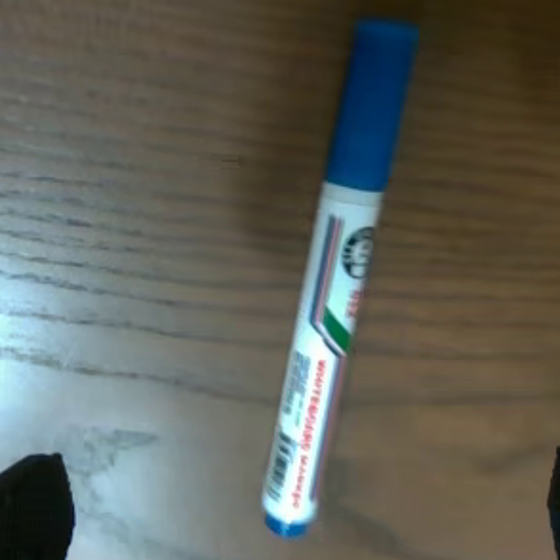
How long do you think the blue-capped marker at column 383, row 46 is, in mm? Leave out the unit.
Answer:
136
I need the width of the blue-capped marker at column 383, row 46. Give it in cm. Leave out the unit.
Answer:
1.4
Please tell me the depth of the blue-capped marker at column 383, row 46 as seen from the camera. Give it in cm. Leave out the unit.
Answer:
14.0
